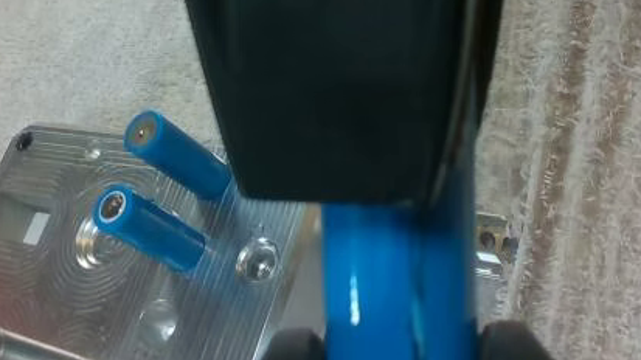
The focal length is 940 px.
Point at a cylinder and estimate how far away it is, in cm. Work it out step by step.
Pixel: (404, 297)
Edge pixels: (326, 310), (475, 306)
Size in the image = √((475 − 326)² + (310 − 306)²) = 149 px
Real size ≈ 1.5 cm
Depth = focal length × real size ÷ size in the image = 940 × 1.5 ÷ 149 = 9.5 cm
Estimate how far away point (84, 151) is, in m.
0.43
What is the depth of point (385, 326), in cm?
9.1
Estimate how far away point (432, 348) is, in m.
0.09
